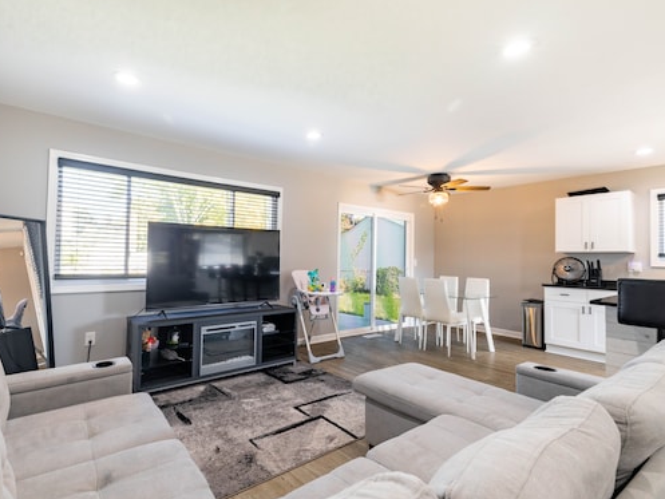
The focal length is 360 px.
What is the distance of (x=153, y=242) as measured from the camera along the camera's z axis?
326 centimetres

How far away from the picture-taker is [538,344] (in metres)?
5.30

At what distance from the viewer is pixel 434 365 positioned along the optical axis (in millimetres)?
4248

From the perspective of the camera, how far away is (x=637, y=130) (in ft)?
11.8

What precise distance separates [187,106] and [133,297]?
1931 mm

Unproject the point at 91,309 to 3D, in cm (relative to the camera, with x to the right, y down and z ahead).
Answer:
(-226, 56, 318)

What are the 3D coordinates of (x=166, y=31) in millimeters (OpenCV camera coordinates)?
(-925, -1206, 1931)

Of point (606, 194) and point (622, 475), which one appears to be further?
point (606, 194)

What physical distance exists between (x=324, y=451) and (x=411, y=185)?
4486 millimetres

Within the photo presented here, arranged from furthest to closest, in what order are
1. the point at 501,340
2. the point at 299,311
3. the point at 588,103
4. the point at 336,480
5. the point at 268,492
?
the point at 501,340, the point at 299,311, the point at 588,103, the point at 268,492, the point at 336,480

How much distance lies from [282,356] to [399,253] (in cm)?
325

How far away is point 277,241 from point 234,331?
1.15 m

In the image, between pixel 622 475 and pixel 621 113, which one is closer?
pixel 622 475

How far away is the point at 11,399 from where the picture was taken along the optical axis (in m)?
1.66

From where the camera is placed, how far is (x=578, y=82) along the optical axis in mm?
2627

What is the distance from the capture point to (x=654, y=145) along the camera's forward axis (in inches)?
159

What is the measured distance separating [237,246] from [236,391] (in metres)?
1.49

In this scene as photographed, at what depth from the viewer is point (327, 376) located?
3699 millimetres

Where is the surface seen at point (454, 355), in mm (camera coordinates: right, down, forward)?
(1528, 1354, 4761)

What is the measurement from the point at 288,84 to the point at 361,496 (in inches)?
101

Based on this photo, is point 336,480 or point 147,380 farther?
point 147,380

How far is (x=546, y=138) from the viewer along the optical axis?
3.78 meters

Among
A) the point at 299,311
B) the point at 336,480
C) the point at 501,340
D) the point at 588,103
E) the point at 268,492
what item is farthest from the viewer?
the point at 501,340
